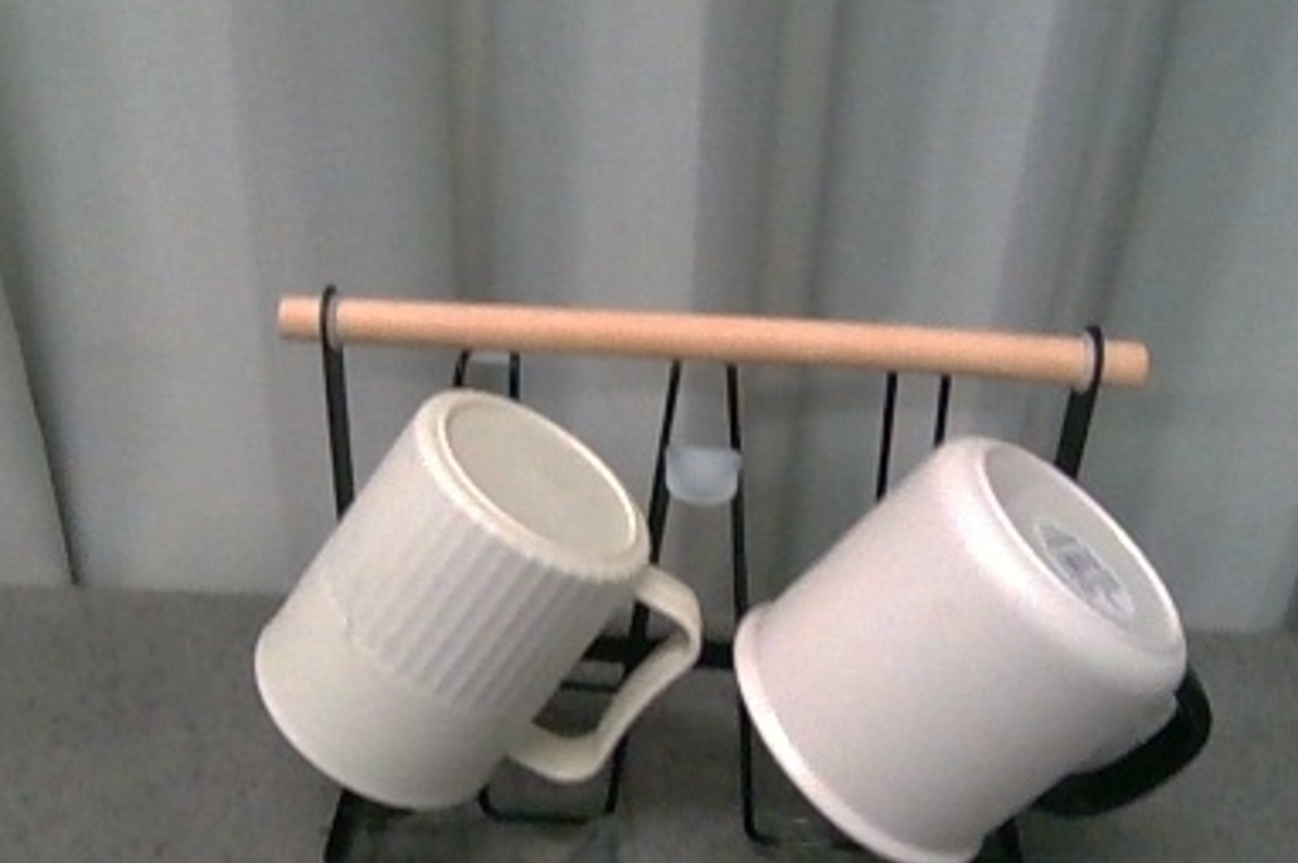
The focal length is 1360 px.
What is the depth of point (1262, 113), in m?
0.478
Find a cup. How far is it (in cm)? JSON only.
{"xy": [484, 555], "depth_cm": 34.7}
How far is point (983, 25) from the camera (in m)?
0.459
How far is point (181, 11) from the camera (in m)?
0.449
